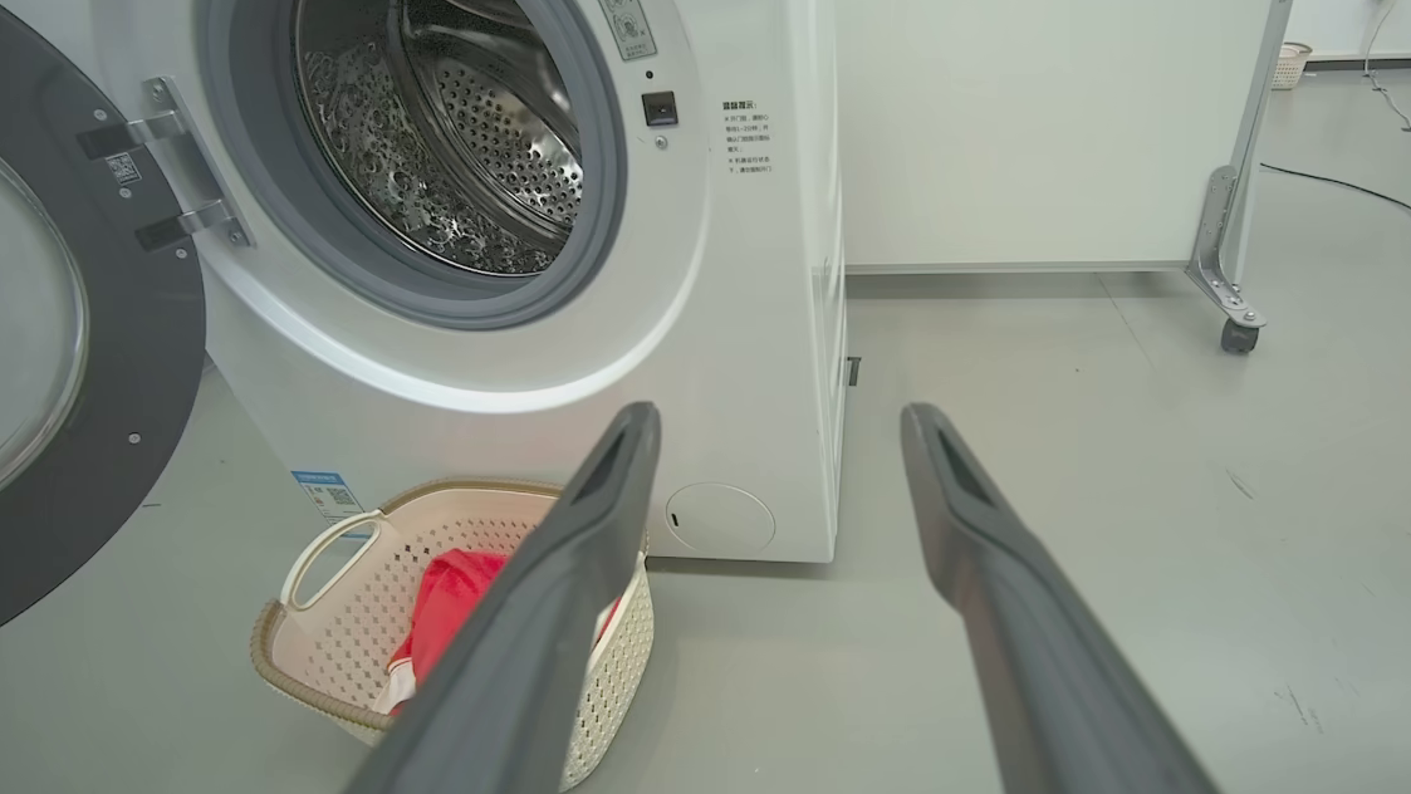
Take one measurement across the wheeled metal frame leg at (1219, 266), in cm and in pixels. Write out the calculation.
Real span ≈ 24.5 cm
Edge pixels: (1206, 193), (1236, 352)
Apparent span = √((1236 - 1206)² + (352 - 193)²) = 162 px
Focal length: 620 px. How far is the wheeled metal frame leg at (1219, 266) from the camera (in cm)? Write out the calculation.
Depth = focal length · real span / apparent span = 620 · 24.5 / 162 = 93.8 cm
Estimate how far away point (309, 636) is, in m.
0.502
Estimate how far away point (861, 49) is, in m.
0.876
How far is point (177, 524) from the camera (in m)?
0.820
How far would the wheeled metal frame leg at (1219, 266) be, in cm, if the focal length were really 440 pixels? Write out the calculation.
Depth = focal length · real span / apparent span = 440 · 24.5 / 162 = 66.5 cm
